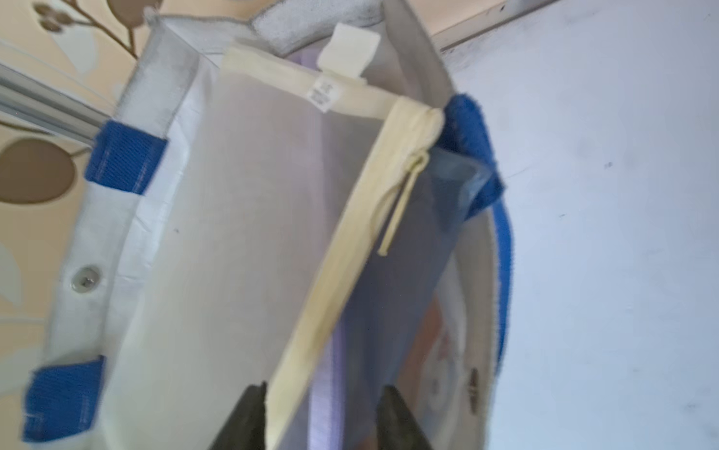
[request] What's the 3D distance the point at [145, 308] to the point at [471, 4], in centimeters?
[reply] Approximately 40.1 centimeters.
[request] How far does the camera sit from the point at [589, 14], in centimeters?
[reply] Approximately 32.4 centimeters.
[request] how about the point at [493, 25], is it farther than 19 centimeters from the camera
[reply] Yes.
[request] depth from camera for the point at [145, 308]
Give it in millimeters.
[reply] Approximately 176 millimeters.
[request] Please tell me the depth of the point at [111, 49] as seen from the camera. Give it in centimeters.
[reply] Approximately 30.0 centimeters.
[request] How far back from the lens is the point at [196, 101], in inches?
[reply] Approximately 7.8 inches.
